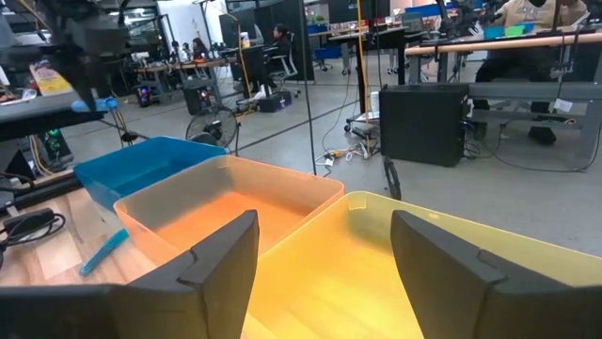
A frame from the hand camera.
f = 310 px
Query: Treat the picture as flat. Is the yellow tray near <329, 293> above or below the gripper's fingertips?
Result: below
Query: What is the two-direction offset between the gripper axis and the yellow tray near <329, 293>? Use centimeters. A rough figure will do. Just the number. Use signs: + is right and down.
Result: (+2, +16)
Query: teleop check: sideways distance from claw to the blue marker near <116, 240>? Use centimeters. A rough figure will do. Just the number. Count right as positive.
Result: -27
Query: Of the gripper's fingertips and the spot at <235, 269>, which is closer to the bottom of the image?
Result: the spot at <235, 269>
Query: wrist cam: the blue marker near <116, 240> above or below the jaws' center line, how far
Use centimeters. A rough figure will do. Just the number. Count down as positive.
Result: +19
